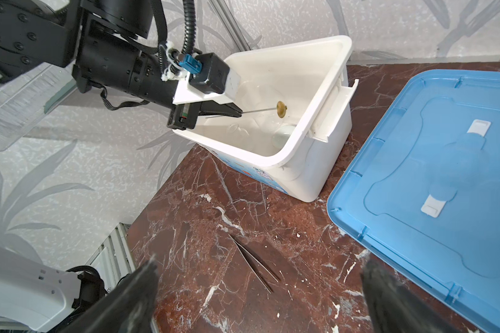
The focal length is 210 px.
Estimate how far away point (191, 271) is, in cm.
43.6
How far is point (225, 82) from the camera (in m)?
0.219
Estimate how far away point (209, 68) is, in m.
0.203
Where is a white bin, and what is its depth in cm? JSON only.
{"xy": [296, 75], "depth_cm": 42.7}
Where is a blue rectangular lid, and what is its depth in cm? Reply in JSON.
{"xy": [444, 195], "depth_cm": 28.5}
